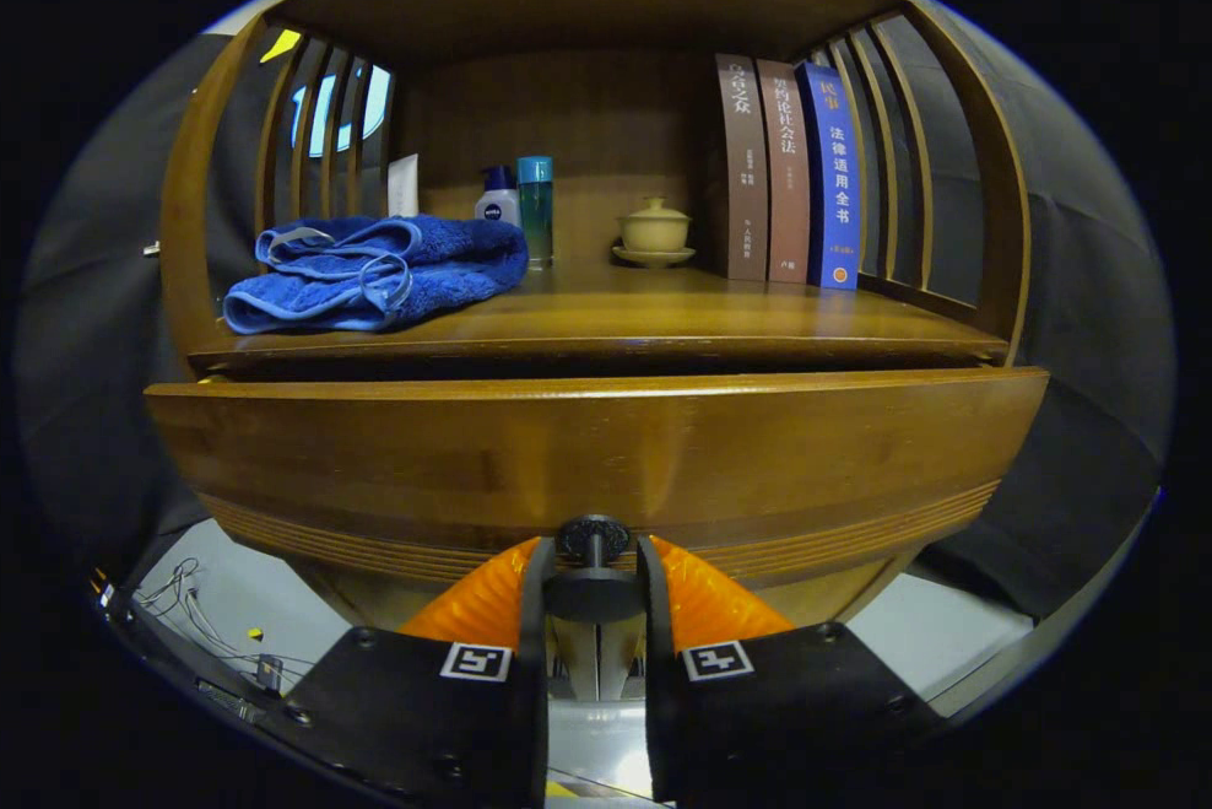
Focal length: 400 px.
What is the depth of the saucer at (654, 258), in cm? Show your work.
Real size ≈ 7.5 cm
Edge pixels: (617, 256), (691, 257)
Apparent size = √((691 - 617)² + (257 - 256)²) = 74 px
Depth = focal length × real size / apparent size = 400 × 7.5 / 74 = 40.5 cm
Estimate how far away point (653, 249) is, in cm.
37.7
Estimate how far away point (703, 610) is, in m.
0.086
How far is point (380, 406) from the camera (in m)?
0.120
